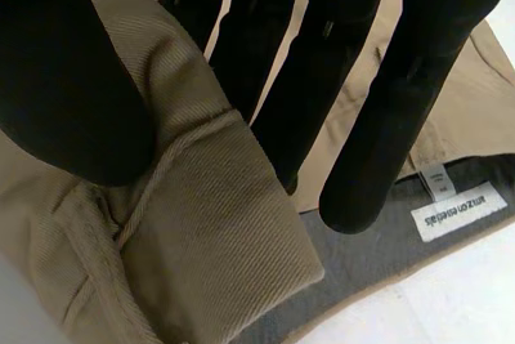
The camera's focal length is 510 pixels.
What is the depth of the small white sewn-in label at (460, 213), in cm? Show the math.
True size ≈ 1.7 cm
Edge pixels: (453, 195), (465, 225)
Apparent size = √((465 - 453)² + (225 - 195)²) = 32 px
Depth = focal length · true size / apparent size = 510 · 1.7 / 32 = 27.1 cm
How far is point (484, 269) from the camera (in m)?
0.269
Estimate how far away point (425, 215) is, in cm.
25.6
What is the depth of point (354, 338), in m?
0.209
